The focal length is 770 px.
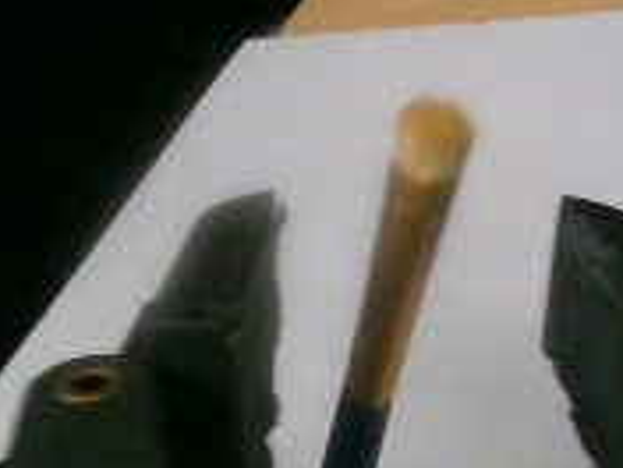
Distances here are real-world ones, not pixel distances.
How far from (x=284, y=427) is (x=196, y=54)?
1.167 metres

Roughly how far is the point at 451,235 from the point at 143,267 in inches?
7.68

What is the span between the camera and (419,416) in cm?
30.7

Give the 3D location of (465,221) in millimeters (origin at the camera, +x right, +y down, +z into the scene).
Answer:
(73, -6, 361)

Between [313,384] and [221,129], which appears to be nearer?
[313,384]

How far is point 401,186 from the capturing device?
9.2cm

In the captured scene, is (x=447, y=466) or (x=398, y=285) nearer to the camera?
(x=398, y=285)

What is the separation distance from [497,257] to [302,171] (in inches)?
5.73

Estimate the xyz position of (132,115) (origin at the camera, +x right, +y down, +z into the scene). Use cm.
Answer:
(-30.2, -20.2, 131.4)

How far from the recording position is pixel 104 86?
1.266 metres

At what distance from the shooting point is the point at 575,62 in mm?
393

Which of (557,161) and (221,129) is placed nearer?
(557,161)

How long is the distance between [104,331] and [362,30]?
0.911ft

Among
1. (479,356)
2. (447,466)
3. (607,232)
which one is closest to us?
(607,232)

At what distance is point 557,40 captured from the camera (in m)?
0.410

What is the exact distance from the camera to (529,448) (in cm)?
27.7

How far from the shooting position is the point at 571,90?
0.380 meters

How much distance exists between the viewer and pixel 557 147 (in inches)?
14.21

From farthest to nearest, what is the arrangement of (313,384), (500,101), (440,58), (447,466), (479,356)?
(440,58), (500,101), (313,384), (479,356), (447,466)

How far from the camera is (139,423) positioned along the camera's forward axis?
0.070 meters

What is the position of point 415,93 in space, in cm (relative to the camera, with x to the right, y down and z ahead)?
(6.0, -8.1, 44.1)

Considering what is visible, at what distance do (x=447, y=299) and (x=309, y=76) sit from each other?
0.741 feet

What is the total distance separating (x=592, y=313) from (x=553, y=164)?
0.287 metres
